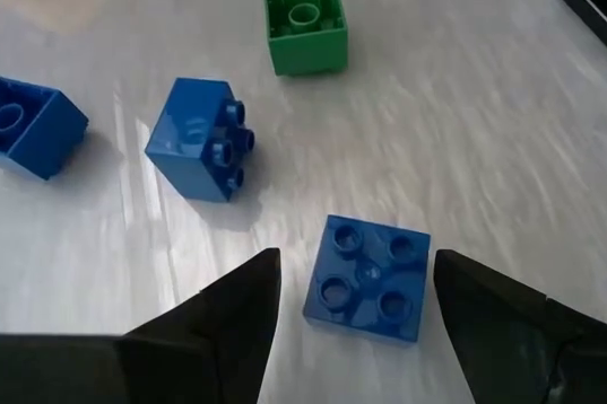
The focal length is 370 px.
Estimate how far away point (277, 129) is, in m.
0.155
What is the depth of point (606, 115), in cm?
14.6
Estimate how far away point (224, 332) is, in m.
0.064
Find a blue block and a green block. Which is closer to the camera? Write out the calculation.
Blue block: pixel (367, 279), depth: about 10.7 cm
Green block: pixel (305, 31), depth: about 15.0 cm
Comparison: 10.7 < 15.0
Closer: blue block
